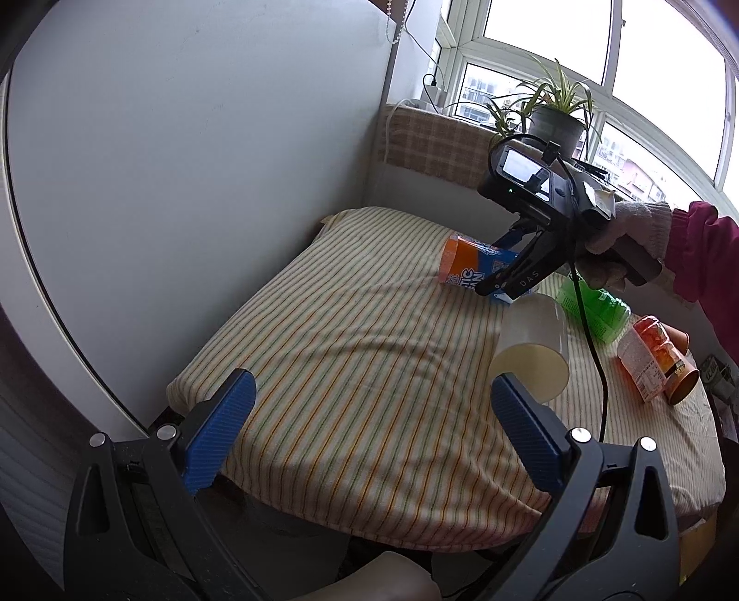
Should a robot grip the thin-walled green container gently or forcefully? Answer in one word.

Gently

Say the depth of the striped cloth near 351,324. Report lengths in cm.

26.5

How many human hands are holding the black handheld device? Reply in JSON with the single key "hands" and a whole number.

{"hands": 1}

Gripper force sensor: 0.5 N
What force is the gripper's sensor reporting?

It reports 0.5 N.

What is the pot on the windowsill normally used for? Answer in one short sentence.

It is used for growing a plant.

